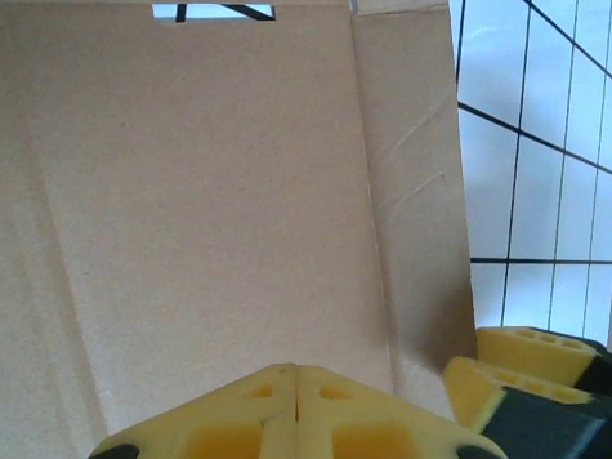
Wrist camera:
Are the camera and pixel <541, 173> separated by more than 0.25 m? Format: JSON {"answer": true}
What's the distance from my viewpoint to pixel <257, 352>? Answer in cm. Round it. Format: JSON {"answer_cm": 22}
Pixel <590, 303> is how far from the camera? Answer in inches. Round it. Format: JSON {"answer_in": 22}
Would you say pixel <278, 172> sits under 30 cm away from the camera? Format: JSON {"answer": true}
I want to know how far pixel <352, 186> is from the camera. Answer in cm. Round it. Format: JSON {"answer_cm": 26}
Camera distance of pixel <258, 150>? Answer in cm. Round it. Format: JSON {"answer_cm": 21}
